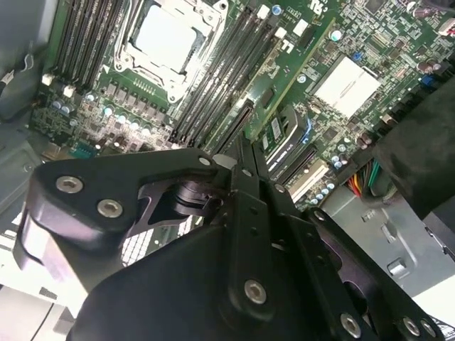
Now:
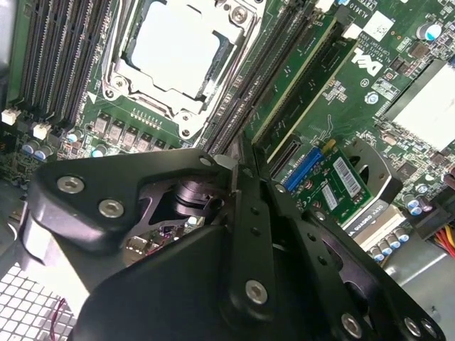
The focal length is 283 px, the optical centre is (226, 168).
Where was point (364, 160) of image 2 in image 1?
[287, 118]
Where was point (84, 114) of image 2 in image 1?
[99, 81]
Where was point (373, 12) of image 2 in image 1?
[299, 20]
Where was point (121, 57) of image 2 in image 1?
[129, 41]
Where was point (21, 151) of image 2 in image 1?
[50, 107]
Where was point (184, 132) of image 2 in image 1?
[171, 98]
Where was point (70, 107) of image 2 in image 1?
[90, 75]
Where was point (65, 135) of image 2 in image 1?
[84, 95]
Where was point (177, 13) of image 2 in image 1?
[168, 14]
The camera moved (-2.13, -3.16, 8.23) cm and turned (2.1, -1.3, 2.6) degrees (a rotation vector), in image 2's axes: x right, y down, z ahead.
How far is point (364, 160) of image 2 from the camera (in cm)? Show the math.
Match in image 1: (287, 118)
Lens distortion: small
Without the rotation = (287, 118) rotated by (-2.1, 1.3, -2.6) degrees = (291, 126)
Shift in x = 291 - 364 = -73 px
Pixels from centre = 291 - 226 = 65 px
Depth = (focal length · move right - pixels from centre · move ahead) / shift = (283 · (-2.13) - 65 · 8.23) / (-73) = (-602.79 - 534.95) / (-73) = -1137.74 / (-73) = 15.6 cm
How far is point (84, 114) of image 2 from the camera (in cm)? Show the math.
Match in image 1: (99, 81)
Lens distortion: small
Without the rotation = (99, 81) rotated by (-2.1, 1.3, -2.6) degrees = (104, 99)
Shift in x = 104 - 84 = 20 px
Pixels from centre = 104 - 226 = -122 px
Depth = (focal length · move right - pixels from centre · move ahead) / shift = (283 · (-2.13) - (-122) · 8.23) / 20 = (-602.79 - (-1004.06)) / 20 = 401.27 / 20 = 20.1 cm
